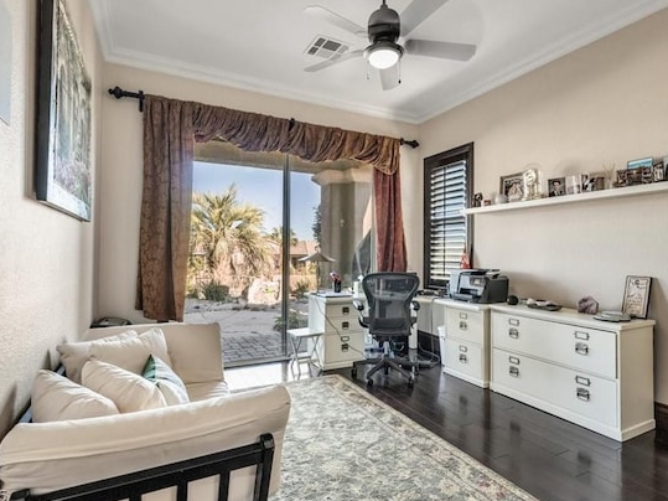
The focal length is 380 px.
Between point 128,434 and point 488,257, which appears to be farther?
point 488,257

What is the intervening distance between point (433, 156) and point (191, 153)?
2844mm

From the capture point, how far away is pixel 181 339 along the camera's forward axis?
7.63 feet

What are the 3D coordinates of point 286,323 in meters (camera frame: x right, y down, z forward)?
(-0.53, 0.82, 4.35)

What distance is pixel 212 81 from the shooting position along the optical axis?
3850 millimetres

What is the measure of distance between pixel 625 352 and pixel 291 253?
3.07 meters

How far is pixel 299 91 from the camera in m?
4.21

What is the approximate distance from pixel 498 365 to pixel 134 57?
4.26 metres

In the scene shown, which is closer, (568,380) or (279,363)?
(568,380)

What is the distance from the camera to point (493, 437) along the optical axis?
8.30ft

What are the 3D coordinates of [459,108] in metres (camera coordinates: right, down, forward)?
(1.45, -1.64, 4.43)

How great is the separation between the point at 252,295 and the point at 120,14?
2742 mm

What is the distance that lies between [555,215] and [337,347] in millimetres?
2392

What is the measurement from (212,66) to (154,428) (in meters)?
3.63

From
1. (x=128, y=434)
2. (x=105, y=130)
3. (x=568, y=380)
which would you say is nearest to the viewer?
(x=128, y=434)

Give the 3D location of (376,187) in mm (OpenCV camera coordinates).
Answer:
(518, -770, 4723)

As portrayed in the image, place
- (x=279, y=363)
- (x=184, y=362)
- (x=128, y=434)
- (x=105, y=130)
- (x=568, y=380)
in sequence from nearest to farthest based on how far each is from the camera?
(x=128, y=434), (x=184, y=362), (x=568, y=380), (x=105, y=130), (x=279, y=363)

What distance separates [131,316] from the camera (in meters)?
3.54

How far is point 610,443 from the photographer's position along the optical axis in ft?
8.02

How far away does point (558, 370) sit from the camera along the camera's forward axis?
2.84 metres

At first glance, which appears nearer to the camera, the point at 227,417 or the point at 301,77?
the point at 227,417

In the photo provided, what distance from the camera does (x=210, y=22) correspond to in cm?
301

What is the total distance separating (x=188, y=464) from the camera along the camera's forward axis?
3.25ft
